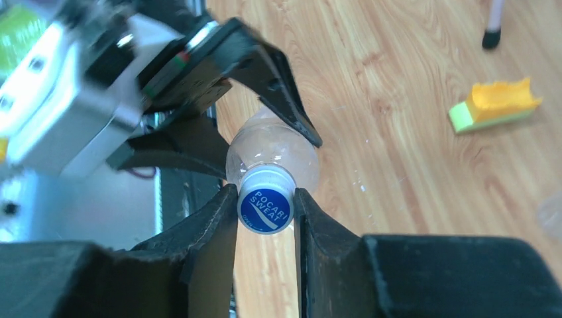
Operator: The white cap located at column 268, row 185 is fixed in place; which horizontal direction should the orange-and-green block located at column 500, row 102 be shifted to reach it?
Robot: Left.
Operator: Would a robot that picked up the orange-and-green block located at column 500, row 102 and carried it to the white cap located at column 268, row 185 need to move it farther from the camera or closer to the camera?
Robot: Closer.
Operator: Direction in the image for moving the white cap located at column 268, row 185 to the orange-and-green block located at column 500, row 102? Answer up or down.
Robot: Up.
